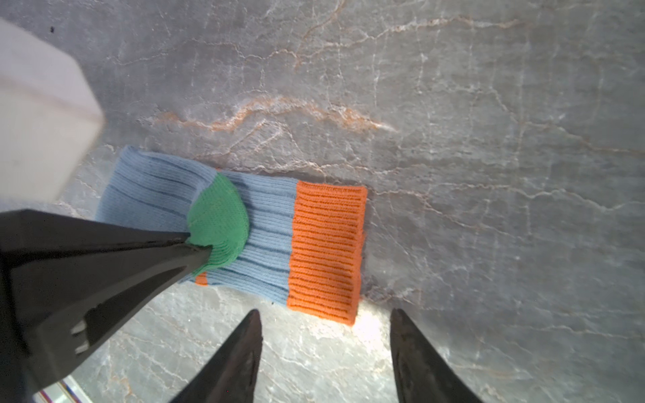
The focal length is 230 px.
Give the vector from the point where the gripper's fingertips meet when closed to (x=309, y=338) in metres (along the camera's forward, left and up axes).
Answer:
(0.041, 0.010, -0.029)

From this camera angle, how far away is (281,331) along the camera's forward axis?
14.2 centimetres

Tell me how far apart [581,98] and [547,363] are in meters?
0.111

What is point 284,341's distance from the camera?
0.141m

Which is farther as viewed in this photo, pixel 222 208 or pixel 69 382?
pixel 69 382

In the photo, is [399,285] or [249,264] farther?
[249,264]

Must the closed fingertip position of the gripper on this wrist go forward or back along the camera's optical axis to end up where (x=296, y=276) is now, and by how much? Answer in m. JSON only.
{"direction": "forward", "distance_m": 0.037}

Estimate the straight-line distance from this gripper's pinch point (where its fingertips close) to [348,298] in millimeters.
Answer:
31

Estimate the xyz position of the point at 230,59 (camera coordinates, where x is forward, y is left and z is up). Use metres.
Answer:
(0.150, 0.062, 0.084)

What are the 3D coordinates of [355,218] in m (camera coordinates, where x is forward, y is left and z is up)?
(0.124, -0.017, -0.011)

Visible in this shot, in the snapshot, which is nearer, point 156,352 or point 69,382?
point 156,352

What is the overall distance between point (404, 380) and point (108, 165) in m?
0.248

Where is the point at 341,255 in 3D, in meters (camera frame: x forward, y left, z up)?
(0.125, -0.010, -0.030)

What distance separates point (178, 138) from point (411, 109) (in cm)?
15.8

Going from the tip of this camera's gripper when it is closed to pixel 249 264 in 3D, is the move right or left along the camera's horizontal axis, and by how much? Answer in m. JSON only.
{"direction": "left", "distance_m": 0.047}

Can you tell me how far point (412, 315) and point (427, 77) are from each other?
0.115 metres

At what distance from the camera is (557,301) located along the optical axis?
10.1cm

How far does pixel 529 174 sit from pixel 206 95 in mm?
192

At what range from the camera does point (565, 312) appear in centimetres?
10.0

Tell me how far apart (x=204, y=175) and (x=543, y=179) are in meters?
0.184

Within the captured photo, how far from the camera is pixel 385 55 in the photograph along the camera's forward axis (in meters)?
0.121

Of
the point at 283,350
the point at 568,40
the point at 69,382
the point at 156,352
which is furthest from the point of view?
the point at 69,382

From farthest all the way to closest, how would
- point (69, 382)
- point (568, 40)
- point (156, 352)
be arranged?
1. point (69, 382)
2. point (156, 352)
3. point (568, 40)

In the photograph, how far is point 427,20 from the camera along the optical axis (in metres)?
0.115

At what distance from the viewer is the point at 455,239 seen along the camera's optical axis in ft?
0.370

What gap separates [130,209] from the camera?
0.543 ft

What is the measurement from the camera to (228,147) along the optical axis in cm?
15.2
